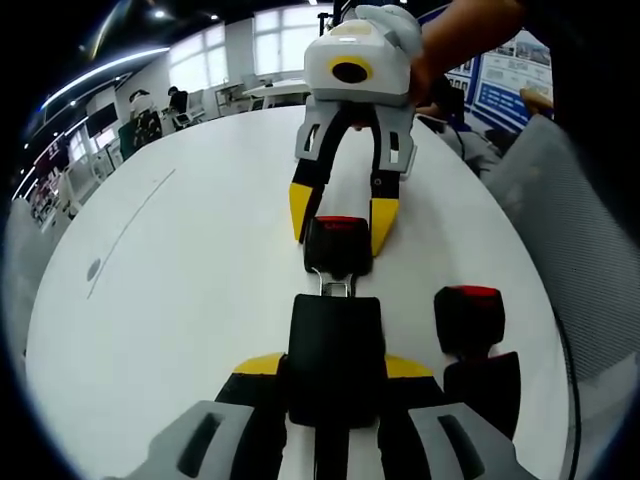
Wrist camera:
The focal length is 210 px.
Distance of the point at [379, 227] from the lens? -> ~0.163 m
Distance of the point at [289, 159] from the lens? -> ~0.297 m
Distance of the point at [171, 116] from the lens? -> ~2.192 m
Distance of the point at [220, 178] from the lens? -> ~0.273 m
